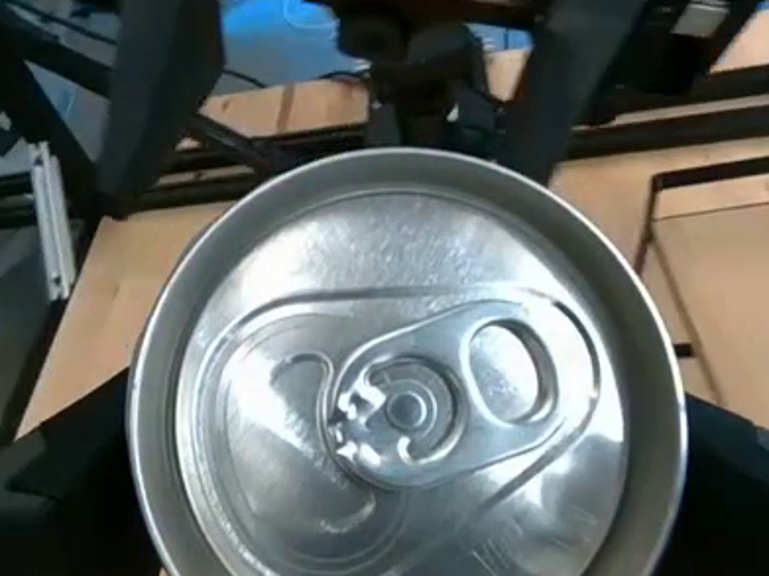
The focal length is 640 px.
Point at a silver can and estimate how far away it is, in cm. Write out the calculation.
Position in the image: (406, 396)
Endpoints: (130, 382), (679, 382)
Apparent span = 679 − 130 = 549 px
Physical span ≈ 5.3 cm
Depth = focal length × physical span ÷ apparent span = 640 × 5.3 ÷ 549 = 6.2 cm
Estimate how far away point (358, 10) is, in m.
0.181
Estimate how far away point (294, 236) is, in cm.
6.5
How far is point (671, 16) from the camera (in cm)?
14.2
